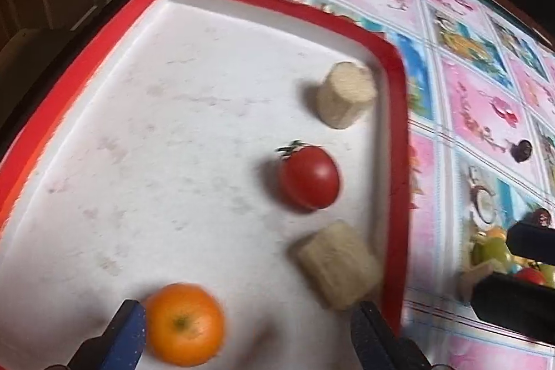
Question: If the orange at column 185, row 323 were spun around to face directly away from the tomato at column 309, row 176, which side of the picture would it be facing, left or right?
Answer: Left.

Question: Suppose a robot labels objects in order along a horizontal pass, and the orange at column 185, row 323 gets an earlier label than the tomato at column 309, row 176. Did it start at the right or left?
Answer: Left.

